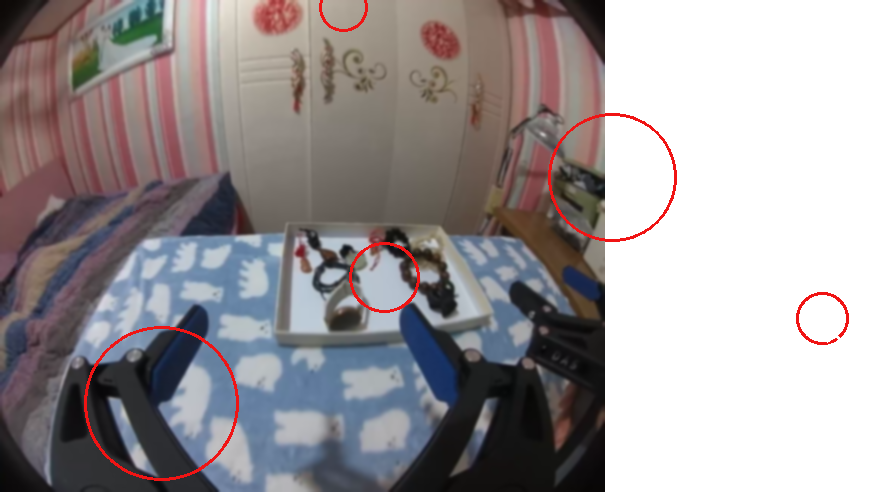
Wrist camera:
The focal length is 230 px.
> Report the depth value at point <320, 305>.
About 0.336 metres.
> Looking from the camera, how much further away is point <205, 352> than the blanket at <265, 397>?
About 0.041 metres.
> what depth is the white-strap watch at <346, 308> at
About 0.279 metres.
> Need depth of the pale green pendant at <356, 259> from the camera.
About 0.401 metres.
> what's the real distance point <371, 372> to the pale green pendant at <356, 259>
About 0.202 metres.
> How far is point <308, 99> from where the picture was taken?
About 0.879 metres.
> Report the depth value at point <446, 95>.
About 0.812 metres.
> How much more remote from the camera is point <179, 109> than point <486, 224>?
About 0.355 metres.
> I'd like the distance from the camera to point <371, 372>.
About 0.247 metres.
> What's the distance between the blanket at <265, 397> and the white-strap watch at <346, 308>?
About 0.148 metres.
